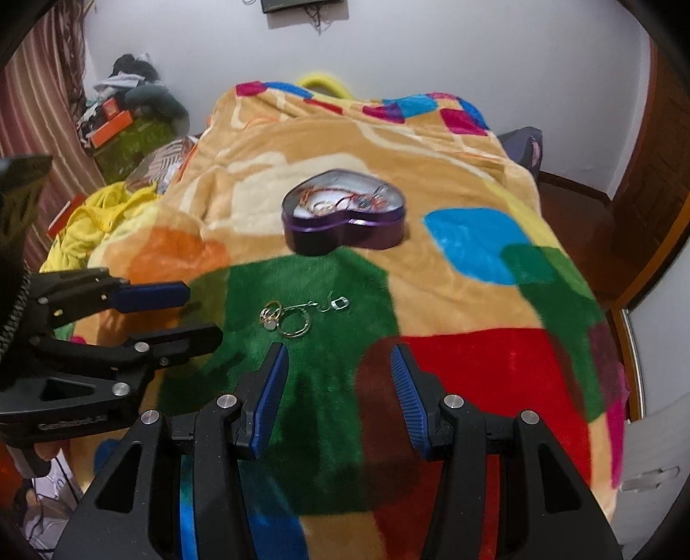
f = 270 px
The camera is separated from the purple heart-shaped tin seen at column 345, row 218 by 19.5 cm.
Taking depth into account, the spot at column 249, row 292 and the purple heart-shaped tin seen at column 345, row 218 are 9.0 cm apart.
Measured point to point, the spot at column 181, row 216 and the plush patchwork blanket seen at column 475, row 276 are 27.0 cm apart.
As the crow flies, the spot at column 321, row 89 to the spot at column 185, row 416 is 149.8 cm.
